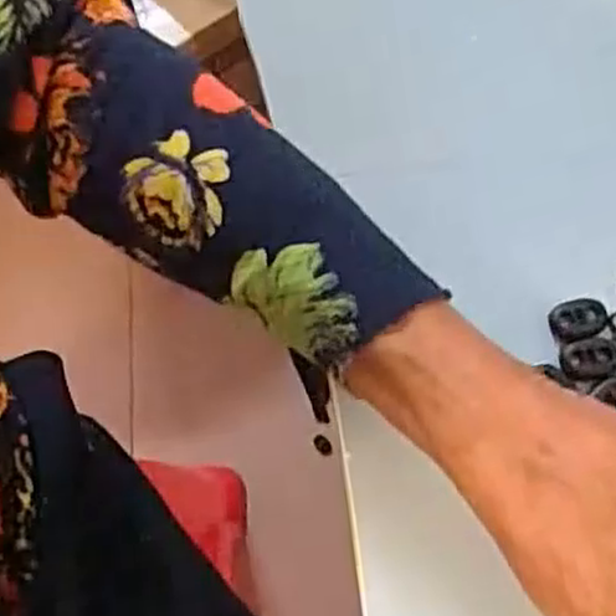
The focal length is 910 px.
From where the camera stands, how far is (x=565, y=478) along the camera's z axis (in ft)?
0.748

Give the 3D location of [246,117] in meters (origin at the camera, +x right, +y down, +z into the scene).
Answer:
(-0.020, -0.063, 0.297)

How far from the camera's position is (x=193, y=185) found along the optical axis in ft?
0.944

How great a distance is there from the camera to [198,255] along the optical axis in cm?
29.8

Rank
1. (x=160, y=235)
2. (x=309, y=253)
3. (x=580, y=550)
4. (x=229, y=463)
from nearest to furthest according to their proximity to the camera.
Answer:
(x=580, y=550) → (x=309, y=253) → (x=160, y=235) → (x=229, y=463)

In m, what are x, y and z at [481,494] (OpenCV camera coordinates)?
(0.045, 0.048, 0.236)

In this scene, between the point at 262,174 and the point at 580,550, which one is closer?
the point at 580,550

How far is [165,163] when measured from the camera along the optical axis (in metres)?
0.290

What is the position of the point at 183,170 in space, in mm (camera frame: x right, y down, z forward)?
(-39, -43, 287)

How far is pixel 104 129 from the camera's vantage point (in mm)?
298

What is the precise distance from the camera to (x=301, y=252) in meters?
0.272

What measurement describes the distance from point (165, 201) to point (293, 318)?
57 millimetres

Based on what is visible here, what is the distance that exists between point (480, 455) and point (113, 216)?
0.149 m

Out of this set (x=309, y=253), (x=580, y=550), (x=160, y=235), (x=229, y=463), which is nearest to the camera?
(x=580, y=550)

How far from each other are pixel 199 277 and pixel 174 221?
21mm

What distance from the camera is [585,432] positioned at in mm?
235

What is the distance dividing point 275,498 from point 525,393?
80.8cm

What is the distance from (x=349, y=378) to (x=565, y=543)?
3.32 inches

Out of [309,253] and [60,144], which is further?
[60,144]

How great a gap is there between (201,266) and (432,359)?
89mm

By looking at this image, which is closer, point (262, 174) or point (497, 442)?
point (497, 442)

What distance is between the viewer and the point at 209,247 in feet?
0.960

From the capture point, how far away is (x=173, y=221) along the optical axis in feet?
0.970
